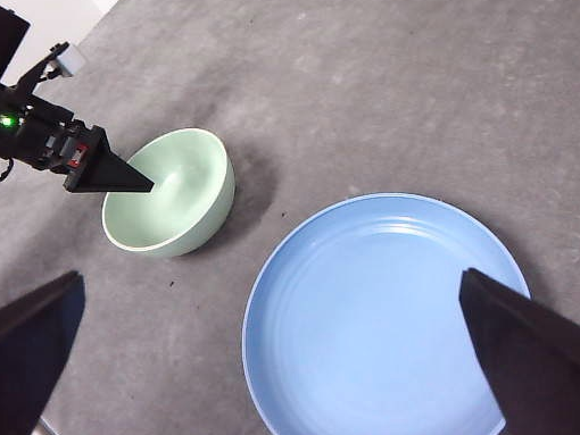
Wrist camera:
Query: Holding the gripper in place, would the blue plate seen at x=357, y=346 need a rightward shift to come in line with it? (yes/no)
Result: no
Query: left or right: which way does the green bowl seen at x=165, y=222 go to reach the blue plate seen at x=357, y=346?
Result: right
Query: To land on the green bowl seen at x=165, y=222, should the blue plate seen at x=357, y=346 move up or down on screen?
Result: up
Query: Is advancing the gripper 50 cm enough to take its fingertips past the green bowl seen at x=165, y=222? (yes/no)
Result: yes
